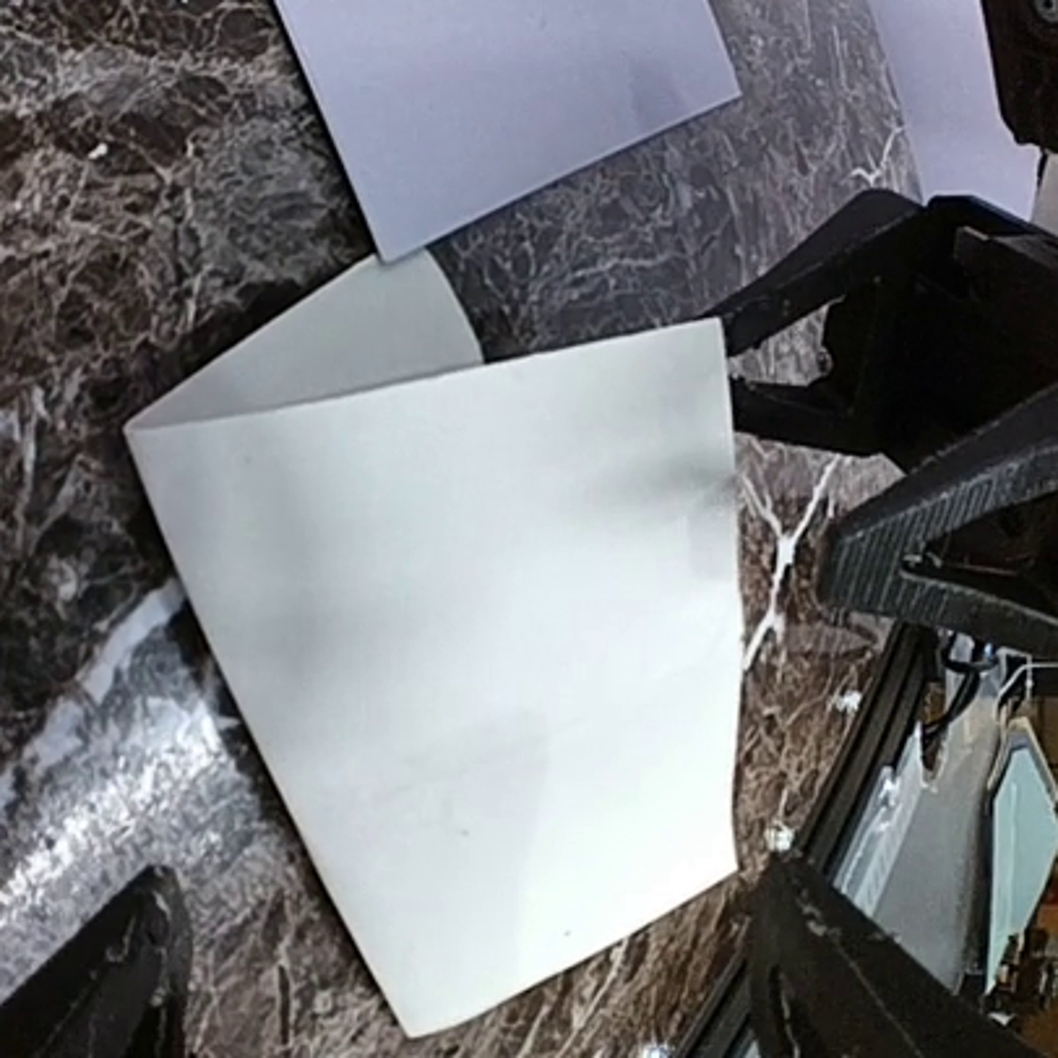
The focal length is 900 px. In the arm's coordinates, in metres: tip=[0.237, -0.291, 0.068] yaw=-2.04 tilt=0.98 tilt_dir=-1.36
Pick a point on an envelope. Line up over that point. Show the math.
Envelope: at (459, 577)
Spot straight below the gripper: (202, 813)
Error right in the picture ≈ 0.030 m
Error up in the picture ≈ 0.038 m
Picture right, in the arm's axes = (cos(yaw), sin(yaw)) = (cos(-2.04), sin(-2.04)) = (-0.452, -0.892)
Picture up, in the arm's axes = (-sin(yaw), cos(yaw)) = (0.892, -0.452)
Move = error right * picture right + error up * picture up = 0.030 * (-0.452, -0.892) + 0.038 * (0.892, -0.452) = (0.020, -0.044) m
Target = tip + move = (0.237, -0.291) + (0.020, -0.044) = (0.257, -0.335) m
Length of the move = sqrt(0.020^2 + (-0.044)^2) = 0.048 m
Already lined up (within 0.02 m)? 0.048 >= 0.02, so no
